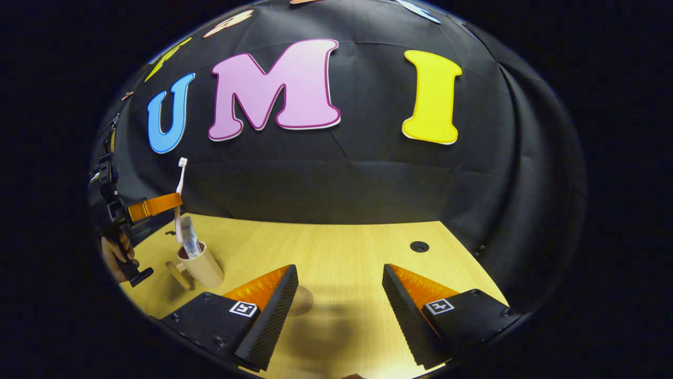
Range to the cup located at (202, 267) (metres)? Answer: 0.222 m
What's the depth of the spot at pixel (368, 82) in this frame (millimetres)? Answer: 312 mm
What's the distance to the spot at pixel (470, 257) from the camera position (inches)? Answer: 12.0 in
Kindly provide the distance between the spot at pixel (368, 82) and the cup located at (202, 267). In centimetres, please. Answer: 57.6 cm
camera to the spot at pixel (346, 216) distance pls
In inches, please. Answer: 20.4 in
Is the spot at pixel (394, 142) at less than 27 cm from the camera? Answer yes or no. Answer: no
